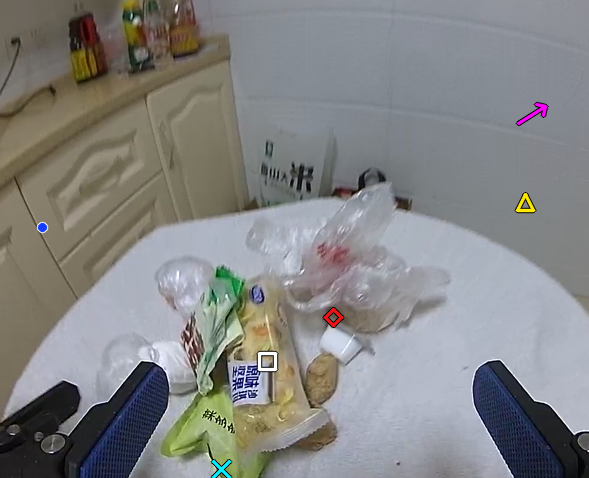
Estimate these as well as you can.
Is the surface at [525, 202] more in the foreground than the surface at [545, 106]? No.
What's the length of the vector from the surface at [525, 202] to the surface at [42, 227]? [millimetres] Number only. 1266
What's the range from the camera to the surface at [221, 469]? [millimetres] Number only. 185
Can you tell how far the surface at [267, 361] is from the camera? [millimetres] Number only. 201
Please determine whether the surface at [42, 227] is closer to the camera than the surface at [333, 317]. No.
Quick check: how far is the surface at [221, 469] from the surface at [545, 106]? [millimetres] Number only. 1068
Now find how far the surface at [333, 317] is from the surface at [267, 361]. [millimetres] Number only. 82
